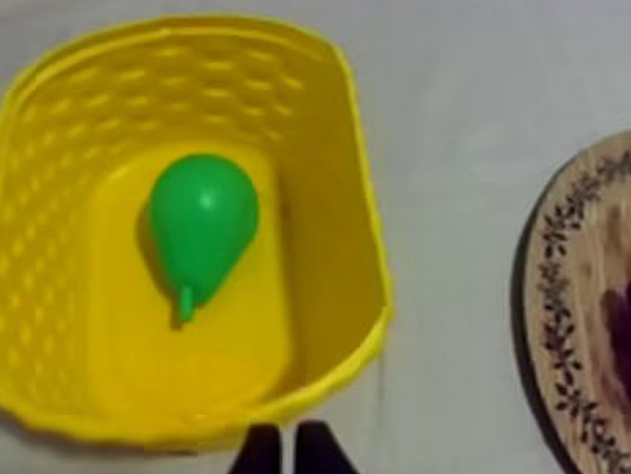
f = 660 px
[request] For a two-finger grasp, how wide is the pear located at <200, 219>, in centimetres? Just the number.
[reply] 6.0
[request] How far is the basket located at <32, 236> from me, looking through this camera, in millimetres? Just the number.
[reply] 348
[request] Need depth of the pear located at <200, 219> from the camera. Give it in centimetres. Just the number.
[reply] 35.6
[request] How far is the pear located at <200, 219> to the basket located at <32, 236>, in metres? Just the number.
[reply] 0.096
